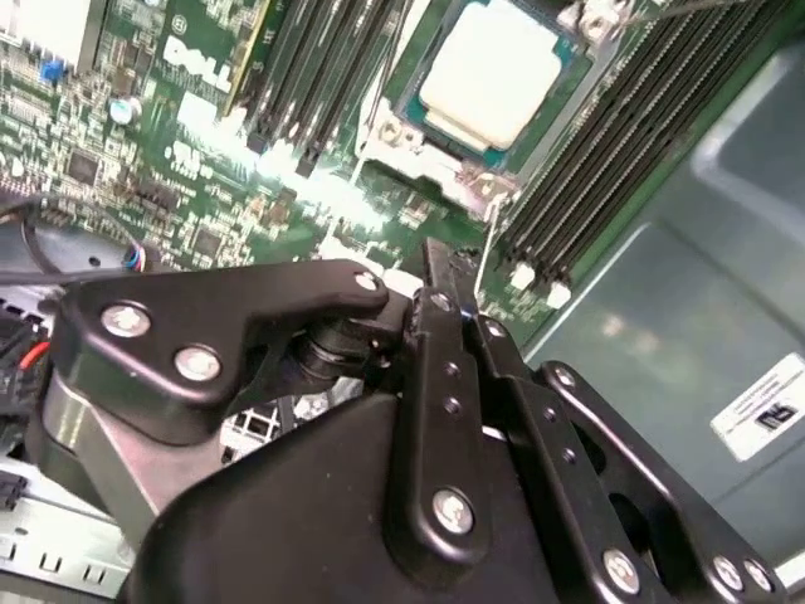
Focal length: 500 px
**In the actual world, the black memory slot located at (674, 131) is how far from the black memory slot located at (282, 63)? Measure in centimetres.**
The distance is about 15.9cm.

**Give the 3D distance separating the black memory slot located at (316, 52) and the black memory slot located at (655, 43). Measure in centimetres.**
About 12.9cm, straight-line.

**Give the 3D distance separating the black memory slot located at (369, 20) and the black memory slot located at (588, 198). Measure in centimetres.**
About 11.5cm, straight-line.

